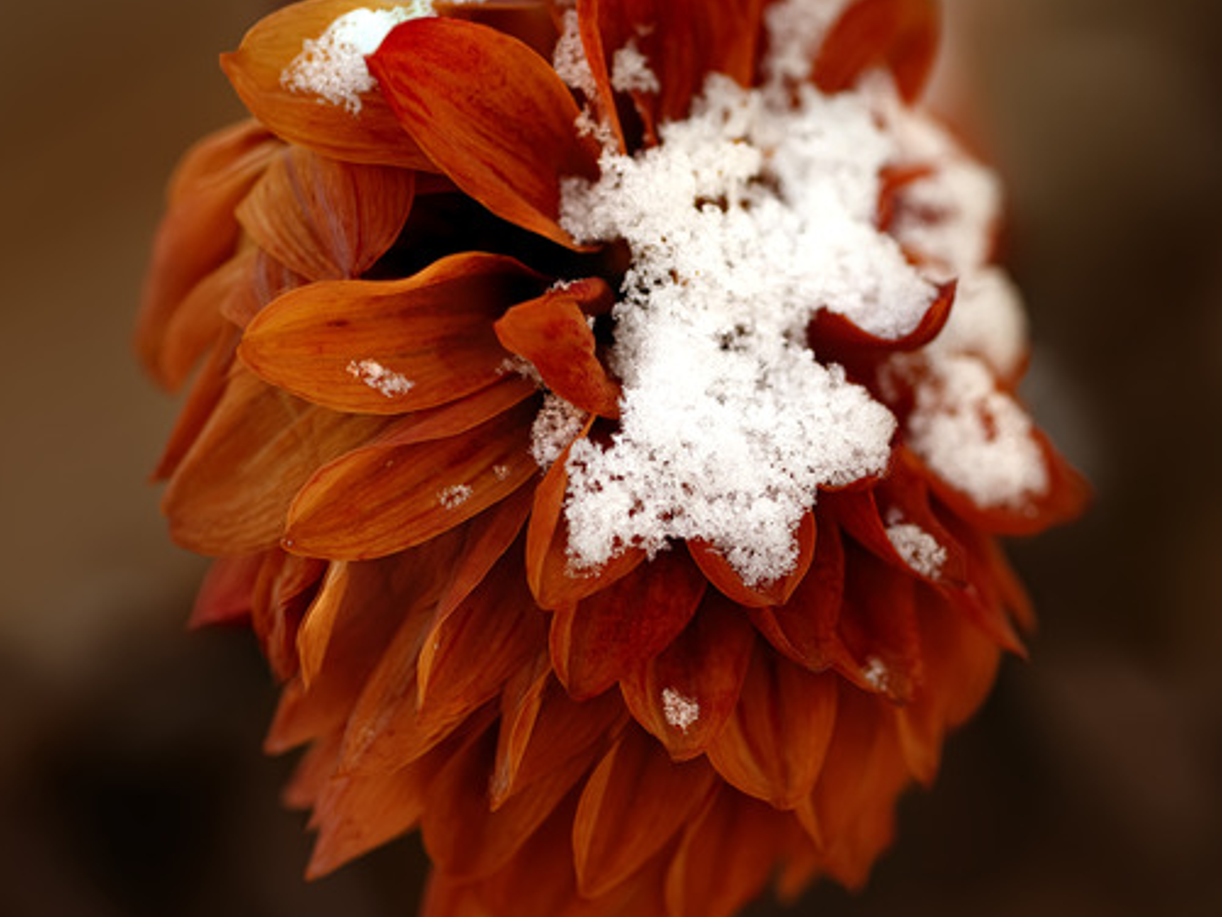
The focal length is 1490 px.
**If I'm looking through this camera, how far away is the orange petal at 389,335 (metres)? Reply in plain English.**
The depth at the orange petal at 389,335 is 0.110 metres.

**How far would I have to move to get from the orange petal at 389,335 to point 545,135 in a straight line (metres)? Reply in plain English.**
Measured point to point, the orange petal at 389,335 and point 545,135 are 0.019 metres apart.

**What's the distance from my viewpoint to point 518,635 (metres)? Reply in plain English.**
Point 518,635 lies at roughly 0.116 metres from the camera.

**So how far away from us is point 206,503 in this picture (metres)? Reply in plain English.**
Point 206,503 has a depth from the camera of 0.118 metres.

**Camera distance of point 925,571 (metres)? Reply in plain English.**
Seen from the camera, point 925,571 lies at a depth of 0.118 metres.

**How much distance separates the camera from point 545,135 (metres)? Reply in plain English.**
The estimated depth of point 545,135 from the camera is 0.114 metres.

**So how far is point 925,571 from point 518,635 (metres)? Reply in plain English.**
The real-world distance between point 925,571 and point 518,635 is approximately 0.032 metres.

